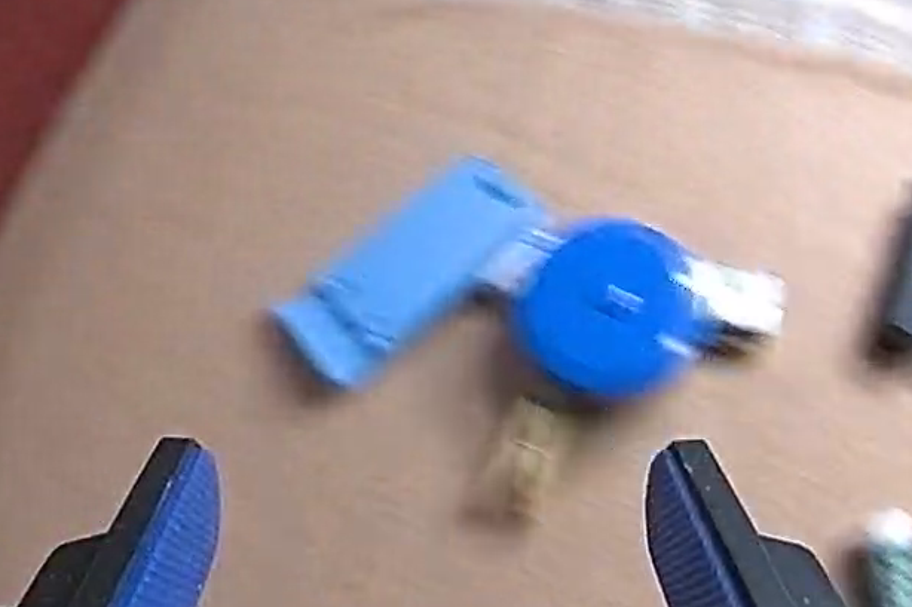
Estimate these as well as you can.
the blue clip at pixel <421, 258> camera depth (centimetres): 26.6
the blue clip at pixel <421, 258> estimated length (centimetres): 8.0
